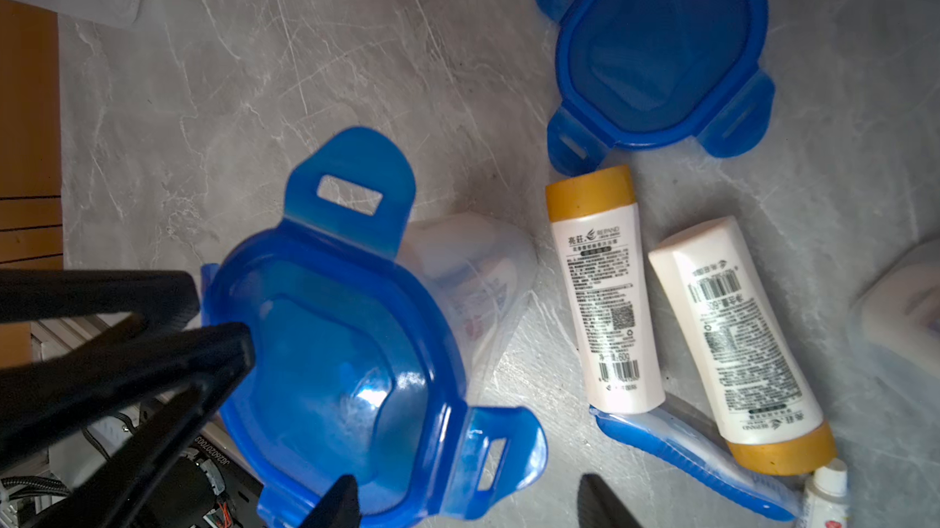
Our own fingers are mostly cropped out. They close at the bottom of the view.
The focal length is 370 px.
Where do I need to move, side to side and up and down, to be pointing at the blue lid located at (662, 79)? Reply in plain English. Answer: Along its own axes, the gripper should go toward the blue lid located at (662, 79) by 8.7 cm right and 9.0 cm up.
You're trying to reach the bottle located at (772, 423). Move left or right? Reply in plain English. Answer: Relative to the gripper, the bottle located at (772, 423) is on the right.
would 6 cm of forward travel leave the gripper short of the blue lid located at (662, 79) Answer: yes
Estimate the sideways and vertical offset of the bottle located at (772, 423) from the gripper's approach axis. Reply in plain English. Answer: The sideways and vertical offset from the gripper's axis to the bottle located at (772, 423) is 14.2 cm right and 4.5 cm down.
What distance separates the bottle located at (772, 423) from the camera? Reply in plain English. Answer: From the viewpoint of this photo, the bottle located at (772, 423) is 17.4 cm away.
